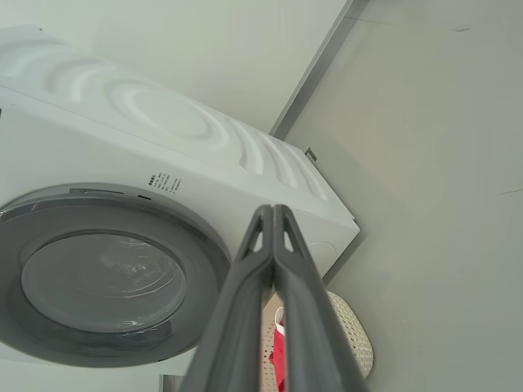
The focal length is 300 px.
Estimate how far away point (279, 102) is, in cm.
109.0
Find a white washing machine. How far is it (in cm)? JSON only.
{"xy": [76, 186], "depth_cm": 47.1}
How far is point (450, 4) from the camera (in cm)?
68.4
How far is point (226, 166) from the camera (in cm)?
57.2
